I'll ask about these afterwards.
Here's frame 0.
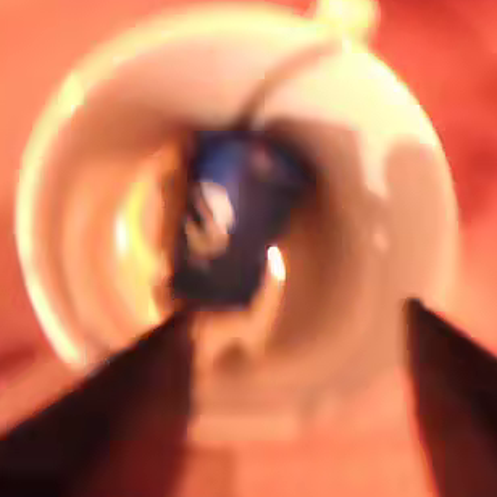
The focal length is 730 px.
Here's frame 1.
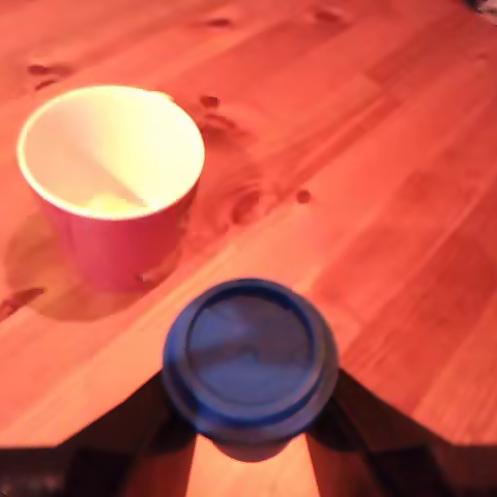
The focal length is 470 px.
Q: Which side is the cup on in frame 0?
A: right
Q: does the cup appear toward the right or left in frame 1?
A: left
